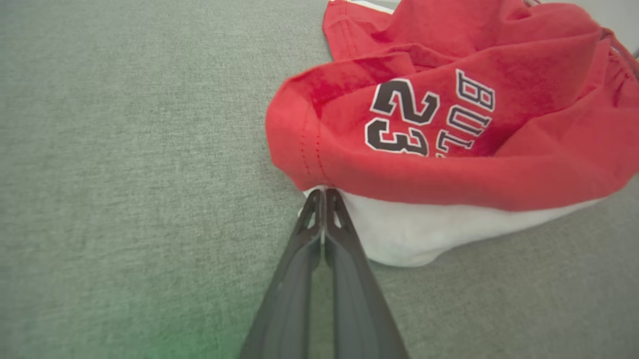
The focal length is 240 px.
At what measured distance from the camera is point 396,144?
4.37 inches

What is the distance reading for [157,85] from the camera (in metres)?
0.136

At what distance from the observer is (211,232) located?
10.0cm

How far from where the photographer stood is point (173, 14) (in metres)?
0.190

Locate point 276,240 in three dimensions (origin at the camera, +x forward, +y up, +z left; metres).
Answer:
(0.103, -0.021, 0.018)

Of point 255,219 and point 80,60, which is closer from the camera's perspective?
point 255,219

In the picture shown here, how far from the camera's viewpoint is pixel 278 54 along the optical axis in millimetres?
174

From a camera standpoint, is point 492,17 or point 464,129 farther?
point 492,17

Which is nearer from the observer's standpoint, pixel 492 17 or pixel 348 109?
pixel 348 109

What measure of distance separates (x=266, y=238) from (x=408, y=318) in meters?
0.068

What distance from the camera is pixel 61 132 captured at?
0.359 ft

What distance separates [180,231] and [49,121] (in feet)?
0.304

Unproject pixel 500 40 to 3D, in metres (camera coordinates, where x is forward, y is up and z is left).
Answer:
(0.140, 0.091, -0.109)

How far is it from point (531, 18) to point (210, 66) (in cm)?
19.2

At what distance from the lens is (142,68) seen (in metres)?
0.142

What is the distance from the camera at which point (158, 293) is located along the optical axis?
86 mm

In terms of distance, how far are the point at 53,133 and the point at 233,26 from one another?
14.4cm
